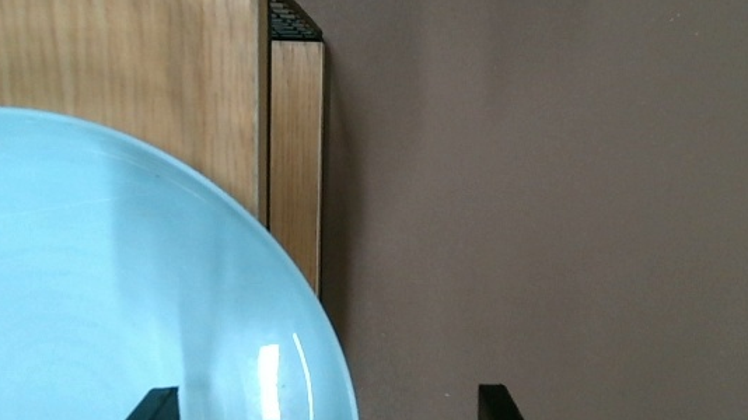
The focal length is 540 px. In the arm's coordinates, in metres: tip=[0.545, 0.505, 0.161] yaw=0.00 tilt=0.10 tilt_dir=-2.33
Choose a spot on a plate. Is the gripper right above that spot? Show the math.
Plate: pixel (88, 275)
Spot straight below the gripper: (329, 398)
Error right in the picture ≈ -0.068 m
Error up in the picture ≈ 0.040 m
Picture right, in the arm's axes = (cos(yaw), sin(yaw)) = (cos(0.00), sin(0.00)) = (1.000, 0.000)
Picture up, in the arm's axes = (-sin(yaw), cos(yaw)) = (0.000, 1.000)
Move = error right × picture right + error up × picture up = -0.068 × (1.000, 0.000) + 0.040 × (0.000, 1.000) = (-0.068, 0.040) m
New position = tip + move = (0.545, 0.505) + (-0.068, 0.040) = (0.477, 0.545) m
Length of the move = √((-0.068)² + 0.040²) = 0.079 m
Lined up (within 0.02 m)? 0.079 ≥ 0.02, so no
